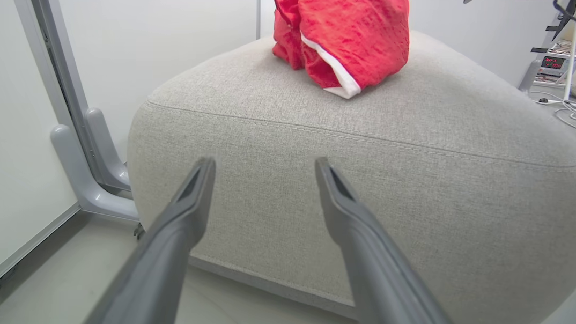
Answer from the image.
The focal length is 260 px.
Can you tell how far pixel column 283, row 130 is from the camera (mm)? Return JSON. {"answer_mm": 272}
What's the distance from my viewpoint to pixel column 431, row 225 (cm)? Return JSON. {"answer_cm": 25.1}
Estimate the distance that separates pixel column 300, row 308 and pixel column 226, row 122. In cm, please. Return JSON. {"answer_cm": 34.3}
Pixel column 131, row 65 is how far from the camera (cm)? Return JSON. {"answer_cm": 58.7}
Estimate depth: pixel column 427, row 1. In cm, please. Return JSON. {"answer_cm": 107.3}
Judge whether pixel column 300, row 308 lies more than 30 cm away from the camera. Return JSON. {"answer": true}
